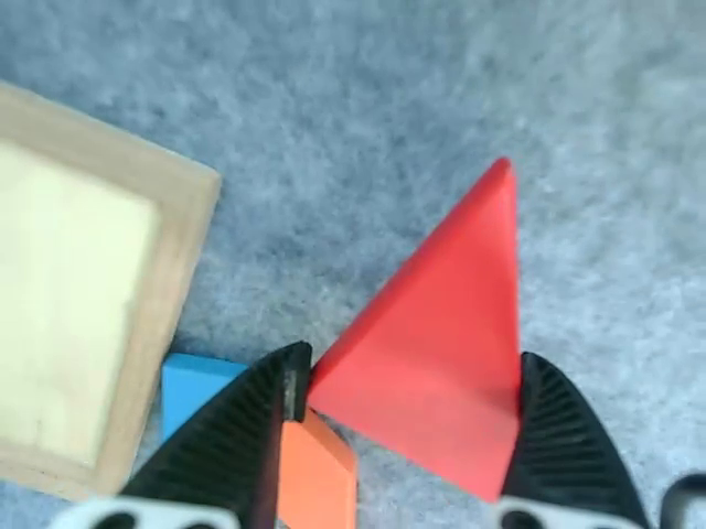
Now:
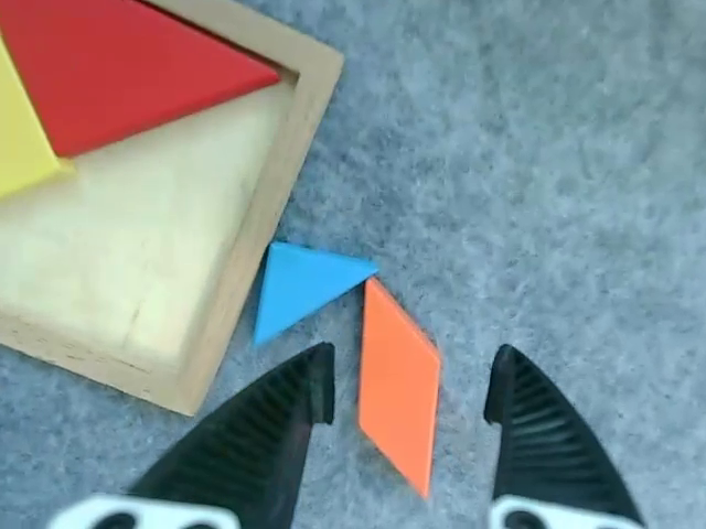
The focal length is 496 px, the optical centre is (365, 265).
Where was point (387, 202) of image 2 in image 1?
[292, 311]
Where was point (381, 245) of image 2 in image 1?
hidden
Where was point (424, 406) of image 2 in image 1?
[339, 508]
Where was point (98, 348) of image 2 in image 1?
[11, 452]
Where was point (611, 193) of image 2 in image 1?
[547, 299]
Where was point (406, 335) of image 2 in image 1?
[315, 450]
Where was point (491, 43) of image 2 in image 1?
[402, 138]
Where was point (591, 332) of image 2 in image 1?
hidden
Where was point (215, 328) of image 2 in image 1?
[119, 440]
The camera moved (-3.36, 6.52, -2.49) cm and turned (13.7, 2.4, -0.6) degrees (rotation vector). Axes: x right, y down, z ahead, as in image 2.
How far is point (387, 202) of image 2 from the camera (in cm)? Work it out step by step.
Match in image 1: (292, 311)
Lens distortion: small
With the camera's turn undone = (292, 311) rotated by (-13.7, -2.4, 0.6) degrees = (265, 436)
Shift in y = 436 - 202 = 234 px
Pixels from centre = 436 - 265 = 171 px
Depth = (focal length * move down - pixels from centre * move ahead) / shift = (496 * 6.52 - 171 * (-2.49)) / 234 = (3233.92 - (-425.79)) / 234 = 3659.71 / 234 = 15.6 cm
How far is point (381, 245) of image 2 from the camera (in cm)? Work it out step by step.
Match in image 1: hidden, so can't triangulate
Estimated depth ~ 15.8 cm
